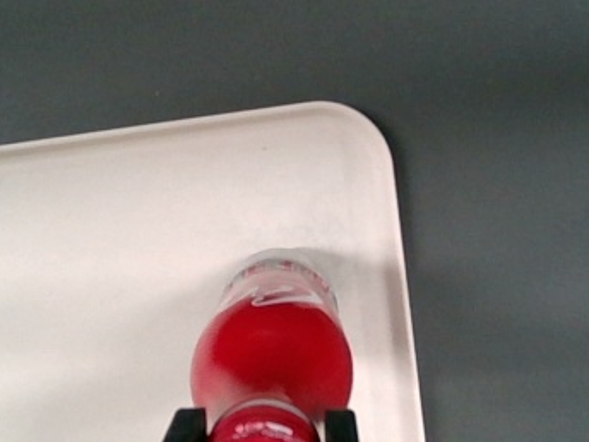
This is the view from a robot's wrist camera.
Estimate the distance between the camera and the coke bottle seen at (274,357).
=> Approximately 17.5 centimetres.
Estimate the distance between the camera and pixel (84,281).
=> Approximately 33.2 centimetres.
Estimate the distance between the camera and pixel (7,367).
=> Approximately 33.8 centimetres.
Estimate the distance between the camera and pixel (488,429).
=> Approximately 32.7 centimetres.
